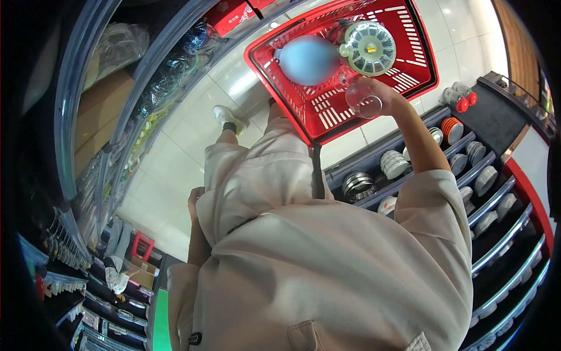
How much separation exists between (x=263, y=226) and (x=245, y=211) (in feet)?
0.27

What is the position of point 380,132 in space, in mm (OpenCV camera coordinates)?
(732, -345, 1246)

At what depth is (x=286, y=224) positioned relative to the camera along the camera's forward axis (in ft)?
0.81

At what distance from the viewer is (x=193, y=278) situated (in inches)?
10.02

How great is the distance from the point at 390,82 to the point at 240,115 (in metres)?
0.93

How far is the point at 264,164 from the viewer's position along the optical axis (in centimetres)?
41.4

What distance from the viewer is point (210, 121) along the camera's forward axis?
45.40 inches

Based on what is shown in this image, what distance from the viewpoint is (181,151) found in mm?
1316

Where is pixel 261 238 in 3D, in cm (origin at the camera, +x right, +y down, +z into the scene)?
(-3.8, 8.9, 24.9)

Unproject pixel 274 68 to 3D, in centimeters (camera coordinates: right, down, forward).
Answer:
(-3.9, -31.2, 45.1)

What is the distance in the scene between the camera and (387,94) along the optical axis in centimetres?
32.6

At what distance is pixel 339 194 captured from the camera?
1.27 metres

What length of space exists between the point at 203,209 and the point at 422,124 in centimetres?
53.2

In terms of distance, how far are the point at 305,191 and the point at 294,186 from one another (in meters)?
0.03

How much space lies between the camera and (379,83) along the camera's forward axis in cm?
32.9

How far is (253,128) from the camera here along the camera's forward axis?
115.8 centimetres
